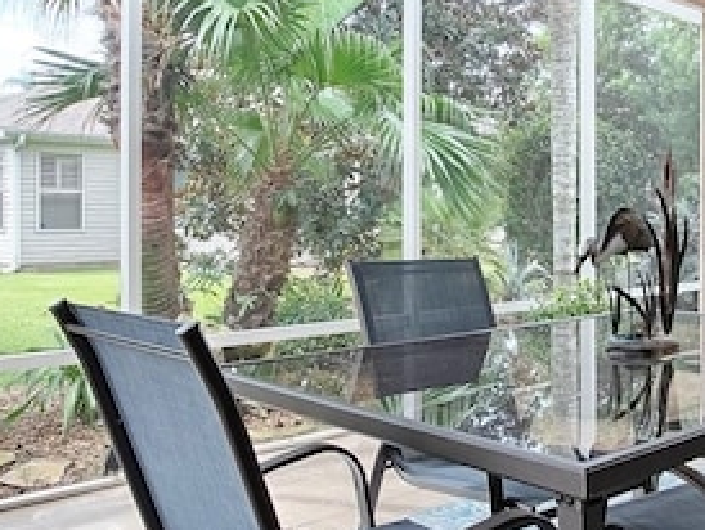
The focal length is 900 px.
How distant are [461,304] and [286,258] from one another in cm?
141

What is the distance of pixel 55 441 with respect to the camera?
11.7 ft

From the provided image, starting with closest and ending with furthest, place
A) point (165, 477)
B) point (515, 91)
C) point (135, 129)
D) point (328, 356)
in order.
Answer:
point (165, 477) < point (328, 356) < point (135, 129) < point (515, 91)

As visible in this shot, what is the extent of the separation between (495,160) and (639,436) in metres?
3.23

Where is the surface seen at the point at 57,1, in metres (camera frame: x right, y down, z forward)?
(-1.05, -0.96, 3.36)

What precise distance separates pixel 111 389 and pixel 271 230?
2.58 m

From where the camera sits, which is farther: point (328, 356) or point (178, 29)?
point (178, 29)

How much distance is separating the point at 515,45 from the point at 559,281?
4.23 feet

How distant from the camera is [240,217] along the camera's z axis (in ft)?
12.8

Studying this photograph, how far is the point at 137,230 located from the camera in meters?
3.20

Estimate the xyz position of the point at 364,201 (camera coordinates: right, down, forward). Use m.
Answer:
(0.06, -0.29, 4.09)

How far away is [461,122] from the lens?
14.1 feet

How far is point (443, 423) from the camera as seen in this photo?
149cm

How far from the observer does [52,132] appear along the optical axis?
3.38 meters

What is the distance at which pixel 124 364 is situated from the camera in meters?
1.30

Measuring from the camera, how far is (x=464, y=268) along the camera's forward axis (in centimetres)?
275

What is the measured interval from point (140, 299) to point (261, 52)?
3.88ft

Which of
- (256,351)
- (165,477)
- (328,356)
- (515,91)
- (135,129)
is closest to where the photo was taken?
(165,477)

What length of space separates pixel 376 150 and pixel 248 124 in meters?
0.60

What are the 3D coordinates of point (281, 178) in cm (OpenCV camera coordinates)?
(-29, -38, 394)

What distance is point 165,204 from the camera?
3.69m

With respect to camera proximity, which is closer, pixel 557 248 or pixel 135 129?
pixel 135 129

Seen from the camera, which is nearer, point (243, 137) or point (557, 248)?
point (243, 137)
